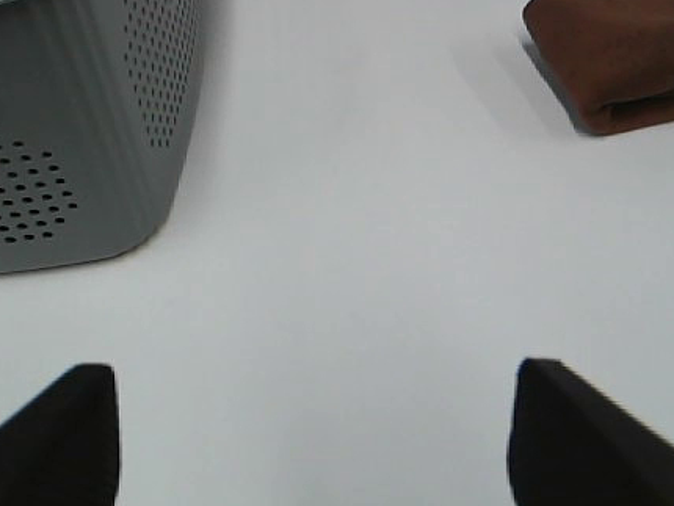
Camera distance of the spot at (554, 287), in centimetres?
43.3 centimetres

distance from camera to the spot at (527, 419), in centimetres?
11.5 centimetres

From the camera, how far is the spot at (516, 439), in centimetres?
12.0 centimetres

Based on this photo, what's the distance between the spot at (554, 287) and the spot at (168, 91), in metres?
0.253 metres

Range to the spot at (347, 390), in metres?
0.401 metres

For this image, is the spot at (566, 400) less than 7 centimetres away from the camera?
no

